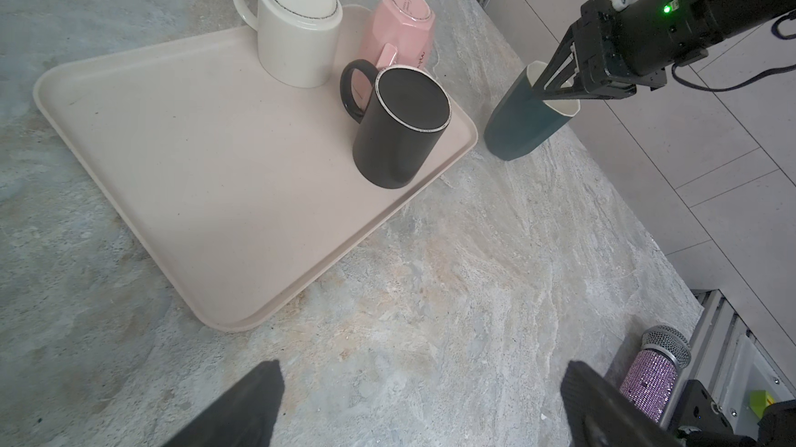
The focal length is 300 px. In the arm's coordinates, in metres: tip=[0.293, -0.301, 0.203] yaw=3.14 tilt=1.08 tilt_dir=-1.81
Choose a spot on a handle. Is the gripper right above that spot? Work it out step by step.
Handle: pixel (362, 65)
Going straight down, the gripper lands at: (327, 390)
Gap right in the image ≈ -0.021 m, after correcting for the viewing angle (in raw pixels, the point is right of the landing spot)
Gap up in the image ≈ 0.263 m
Image right, in the arm's axes = (cos(yaw), sin(yaw)) = (cos(3.14), sin(3.14)) = (-1.000, 0.002)
Image up, in the arm's axes = (-sin(yaw), cos(yaw)) = (-0.002, -1.000)
Move = gap right * image right + gap up * image up = -0.021 * (-1.000, 0.002) + 0.263 * (-0.002, -1.000) = (0.020, -0.263) m
Target = tip + move = (0.293, -0.301) + (0.020, -0.263) = (0.313, -0.564) m
Distance to move = sqrt(0.020^2 + (-0.263)^2) = 0.264 m
Lined up (within 0.02 m)? 0.264 >= 0.02, so no
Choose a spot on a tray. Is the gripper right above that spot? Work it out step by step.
Tray: pixel (214, 152)
Going straight down, the gripper lands at: (327, 390)
Gap right in the image ≈ -0.134 m
Gap up in the image ≈ 0.180 m
Image right, in the arm's axes = (cos(yaw), sin(yaw)) = (cos(3.14), sin(3.14)) = (-1.000, 0.002)
Image up, in the arm's axes = (-sin(yaw), cos(yaw)) = (-0.002, -1.000)
Move = gap right * image right + gap up * image up = -0.134 * (-1.000, 0.002) + 0.180 * (-0.002, -1.000) = (0.134, -0.180) m
Target = tip + move = (0.293, -0.301) + (0.134, -0.180) = (0.427, -0.481) m
Distance to move = sqrt(0.134^2 + (-0.180)^2) = 0.224 m
Lined up (within 0.02 m)? 0.224 >= 0.02, so no
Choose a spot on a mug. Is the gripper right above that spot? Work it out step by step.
Mug: pixel (296, 23)
Going straight down, the gripper lands at: (327, 390)
Gap right in the image ≈ -0.089 m
Gap up in the image ≈ 0.285 m
Image right, in the arm's axes = (cos(yaw), sin(yaw)) = (cos(3.14), sin(3.14)) = (-1.000, 0.002)
Image up, in the arm's axes = (-sin(yaw), cos(yaw)) = (-0.002, -1.000)
Move = gap right * image right + gap up * image up = -0.089 * (-1.000, 0.002) + 0.285 * (-0.002, -1.000) = (0.088, -0.285) m
Target = tip + move = (0.293, -0.301) + (0.088, -0.285) = (0.381, -0.586) m
Distance to move = sqrt(0.088^2 + (-0.285)^2) = 0.298 m
Lined up (within 0.02 m)? 0.298 >= 0.02, so no
